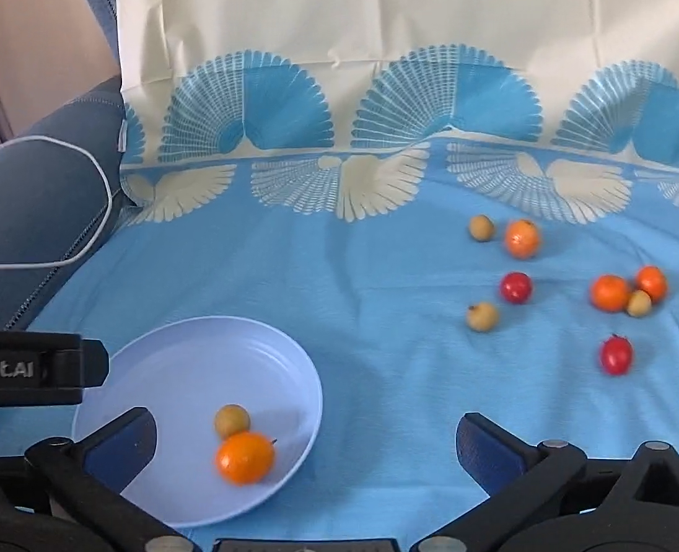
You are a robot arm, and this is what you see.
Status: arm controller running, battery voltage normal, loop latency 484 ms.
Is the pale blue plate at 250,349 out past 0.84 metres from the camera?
No
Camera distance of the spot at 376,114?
0.618 metres
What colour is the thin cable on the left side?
The cable is white.
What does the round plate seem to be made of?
Smooth plastic, it seems
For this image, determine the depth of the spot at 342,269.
0.468 metres
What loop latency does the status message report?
484 ms
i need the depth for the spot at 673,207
0.504 metres
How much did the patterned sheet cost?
I can't tell what the sheet cost from a photo.
